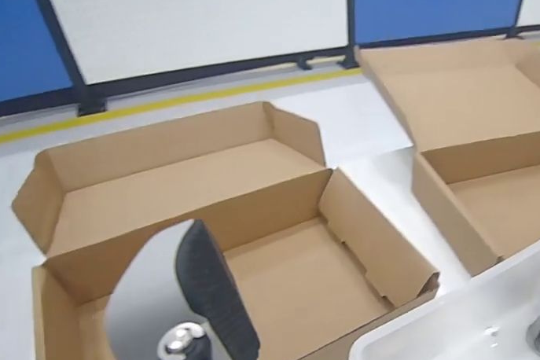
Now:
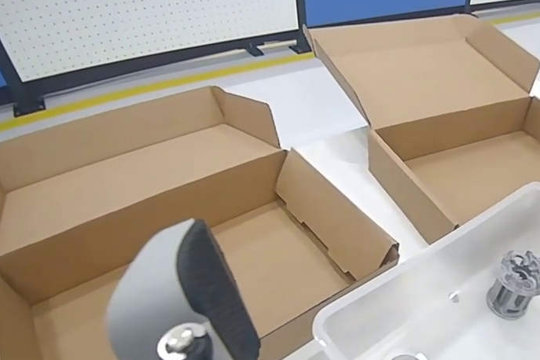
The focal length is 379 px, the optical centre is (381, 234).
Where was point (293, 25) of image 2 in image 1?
[343, 42]
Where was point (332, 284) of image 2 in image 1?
[369, 309]
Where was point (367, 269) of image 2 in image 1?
[406, 295]
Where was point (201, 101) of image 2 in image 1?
[253, 115]
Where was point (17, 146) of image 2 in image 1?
[79, 150]
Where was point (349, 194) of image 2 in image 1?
[390, 215]
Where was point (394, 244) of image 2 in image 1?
[434, 272]
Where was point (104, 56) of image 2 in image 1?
[163, 64]
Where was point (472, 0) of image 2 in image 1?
[521, 21]
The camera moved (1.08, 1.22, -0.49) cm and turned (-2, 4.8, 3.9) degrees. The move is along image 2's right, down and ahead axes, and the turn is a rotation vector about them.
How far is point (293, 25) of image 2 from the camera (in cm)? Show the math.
In image 1: (343, 42)
Lens distortion: small
Without the rotation = (343, 42) rotated by (2, -4.8, -3.9) degrees = (296, 27)
Disparity in x = 296 - 293 = 3 px, too small to triangulate
Estimated depth ≈ 207.5 cm
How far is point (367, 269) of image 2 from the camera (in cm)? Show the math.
In image 1: (406, 295)
Lens distortion: small
Without the rotation = (406, 295) rotated by (2, -4.8, -3.9) degrees = (378, 281)
Disparity in y = 281 - 269 = 12 px
Pixels from centre = 281 - 234 = 47 px
Depth = (focal length × move down - pixels from centre × move ahead) / disparity = (379 × 1.22 - 47 × (-0.49)) / 12 = (462.38 - (-23.03)) / 12 = 485.41 / 12 = 40.5 cm
